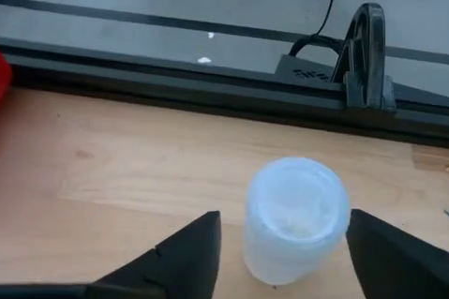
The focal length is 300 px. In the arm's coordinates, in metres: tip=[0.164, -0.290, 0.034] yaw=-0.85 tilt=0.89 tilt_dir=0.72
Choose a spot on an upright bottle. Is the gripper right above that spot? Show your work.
Upright bottle: pixel (292, 218)
Where the gripper would land: (284, 225)
Gap right in the picture ~ 0.000 m
Gap up in the picture ~ -0.006 m (measured in the arm's xy plane; from this camera angle, the point appears above the landing spot)
Picture right, in the arm's axes = (cos(yaw), sin(yaw)) = (cos(-0.85), sin(-0.85)) = (0.660, -0.751)
Picture up, in the arm's axes = (-sin(yaw), cos(yaw)) = (0.751, 0.660)
Move = gap right * picture right + gap up * picture up = 0.000 * (0.660, -0.751) + (-0.006) * (0.751, 0.660) = (-0.005, -0.004) m
New position = tip + move = (0.164, -0.290) + (-0.005, -0.004) = (0.159, -0.294) m
Length of the move = sqrt((-0.005)**2 + (-0.004)**2) = 0.006 m
Lined up (within 0.02 m)? 0.006 < 0.02, so yes
